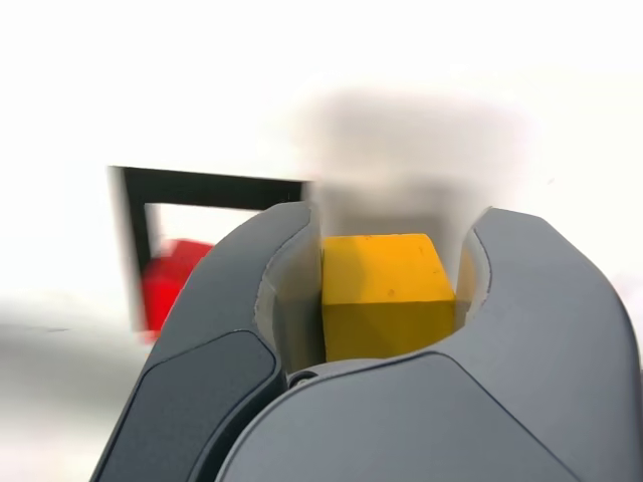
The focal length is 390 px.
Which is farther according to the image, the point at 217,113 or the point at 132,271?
the point at 132,271

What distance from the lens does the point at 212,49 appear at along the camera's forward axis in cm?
16.8

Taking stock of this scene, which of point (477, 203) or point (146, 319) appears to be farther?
point (146, 319)

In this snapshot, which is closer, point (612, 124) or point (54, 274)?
point (612, 124)

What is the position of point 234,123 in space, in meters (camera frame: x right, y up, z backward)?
(-0.039, 0.055, -0.182)

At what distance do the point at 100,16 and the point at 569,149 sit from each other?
0.717 ft

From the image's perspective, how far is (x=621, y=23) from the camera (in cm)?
16.2

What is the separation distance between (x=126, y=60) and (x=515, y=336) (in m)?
0.184

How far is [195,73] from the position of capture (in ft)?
0.565

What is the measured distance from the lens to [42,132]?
184 mm

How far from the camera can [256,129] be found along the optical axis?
183 mm

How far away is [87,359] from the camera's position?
25.4 cm

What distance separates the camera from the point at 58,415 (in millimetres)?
280

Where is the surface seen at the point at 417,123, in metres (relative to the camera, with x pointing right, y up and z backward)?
(0.046, 0.055, -0.182)

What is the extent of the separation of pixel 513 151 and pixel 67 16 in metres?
0.207

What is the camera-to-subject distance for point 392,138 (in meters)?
0.185

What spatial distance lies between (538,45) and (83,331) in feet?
0.945
